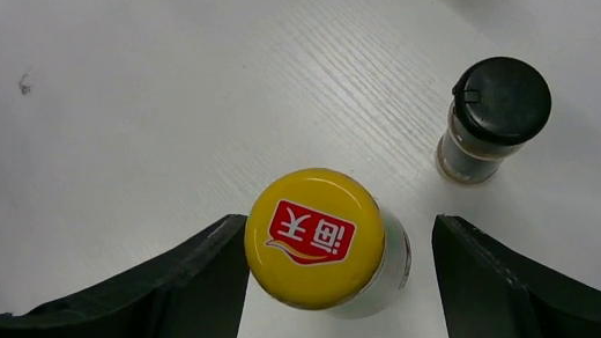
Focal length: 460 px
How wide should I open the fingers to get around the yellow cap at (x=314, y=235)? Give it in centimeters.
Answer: approx. 3.3 cm
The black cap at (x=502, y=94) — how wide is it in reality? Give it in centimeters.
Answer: approx. 3.9 cm
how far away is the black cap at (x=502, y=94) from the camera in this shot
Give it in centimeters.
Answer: approx. 19.3 cm
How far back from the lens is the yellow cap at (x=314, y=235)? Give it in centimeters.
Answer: approx. 10.8 cm
